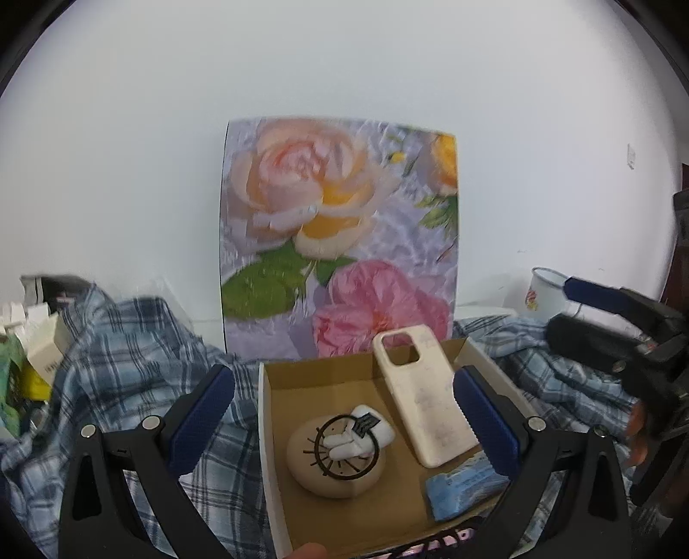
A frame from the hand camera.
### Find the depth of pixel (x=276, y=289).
approximately 0.298 metres

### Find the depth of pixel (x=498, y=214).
approximately 0.417 metres

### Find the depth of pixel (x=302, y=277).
approximately 0.300 metres

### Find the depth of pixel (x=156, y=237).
approximately 0.310 metres

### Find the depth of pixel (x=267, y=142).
approximately 0.269 metres

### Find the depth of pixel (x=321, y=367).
approximately 0.256 metres

